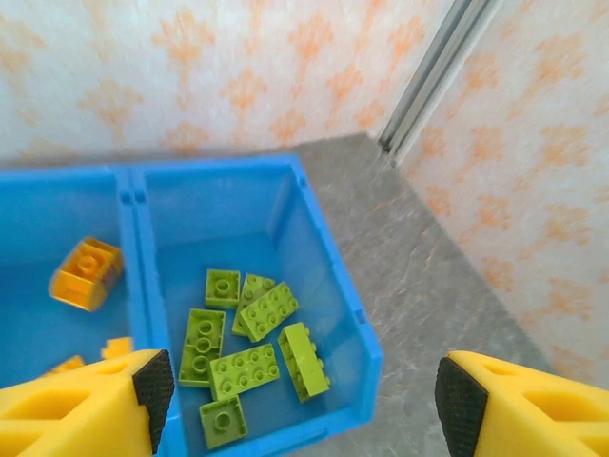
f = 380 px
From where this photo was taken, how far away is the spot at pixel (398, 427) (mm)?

~352 mm

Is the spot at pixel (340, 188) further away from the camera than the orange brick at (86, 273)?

yes

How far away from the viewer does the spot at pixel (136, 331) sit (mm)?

~236 mm

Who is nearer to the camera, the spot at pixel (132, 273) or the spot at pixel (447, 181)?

the spot at pixel (132, 273)

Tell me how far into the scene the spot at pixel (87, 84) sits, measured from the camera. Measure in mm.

~344 mm

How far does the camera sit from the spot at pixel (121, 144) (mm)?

~412 mm

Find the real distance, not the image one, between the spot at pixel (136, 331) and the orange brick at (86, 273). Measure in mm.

~121 mm

